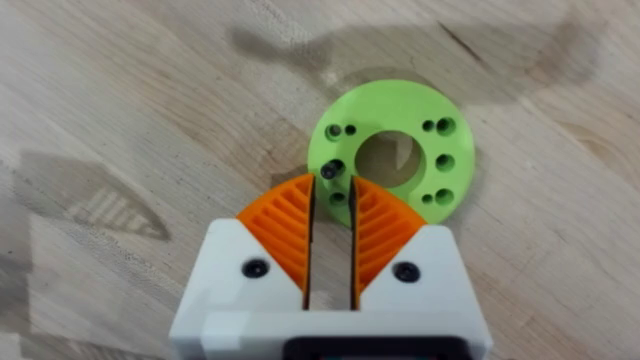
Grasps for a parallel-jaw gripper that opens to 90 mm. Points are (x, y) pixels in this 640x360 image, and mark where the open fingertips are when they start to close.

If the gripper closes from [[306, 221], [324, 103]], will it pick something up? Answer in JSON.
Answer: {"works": false, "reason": "off_balance"}

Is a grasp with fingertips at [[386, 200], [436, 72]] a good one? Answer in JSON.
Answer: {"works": true}

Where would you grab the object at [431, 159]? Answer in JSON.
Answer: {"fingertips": [[389, 151], [423, 64]]}

